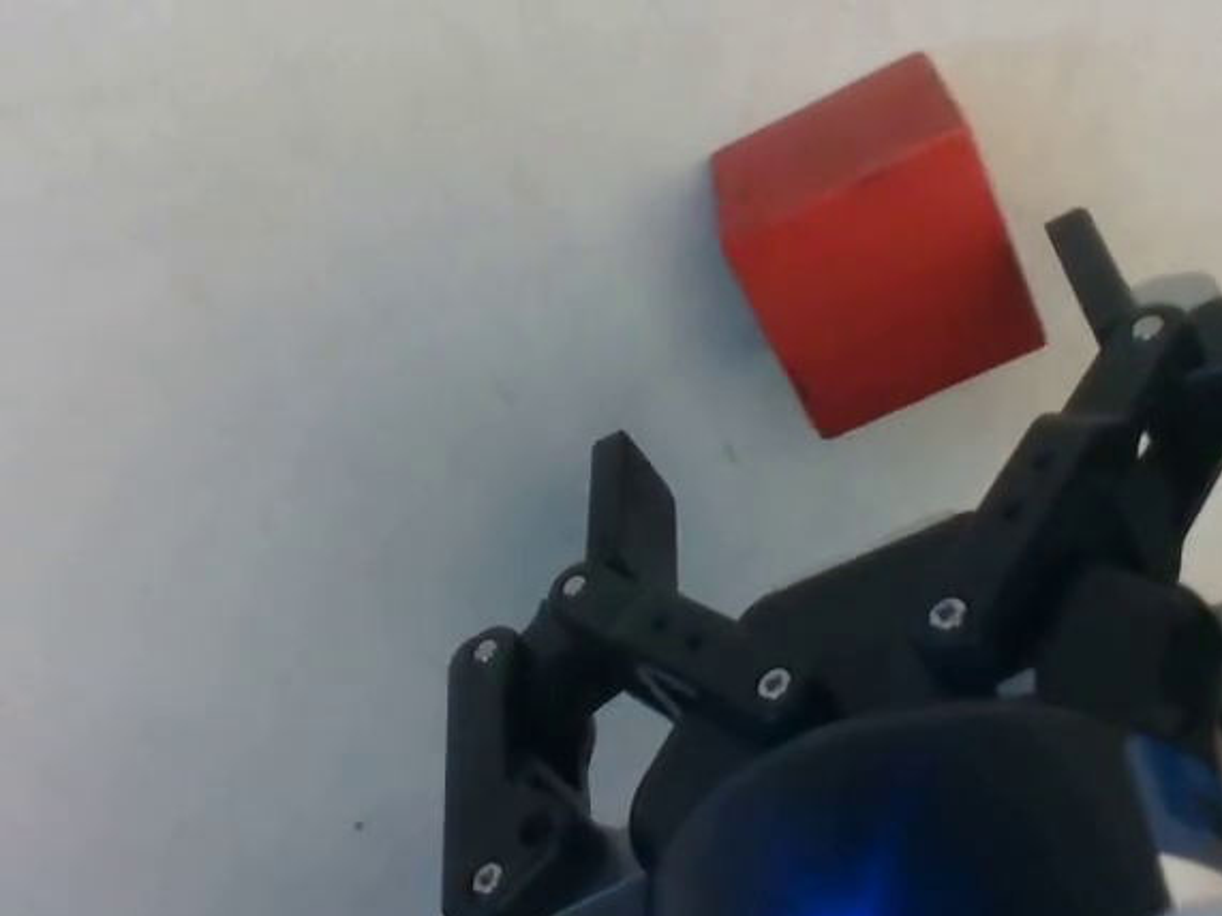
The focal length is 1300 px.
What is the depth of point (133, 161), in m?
0.282
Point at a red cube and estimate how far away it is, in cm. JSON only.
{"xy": [867, 247], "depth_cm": 23.8}
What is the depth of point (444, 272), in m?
0.296
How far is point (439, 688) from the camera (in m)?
0.365
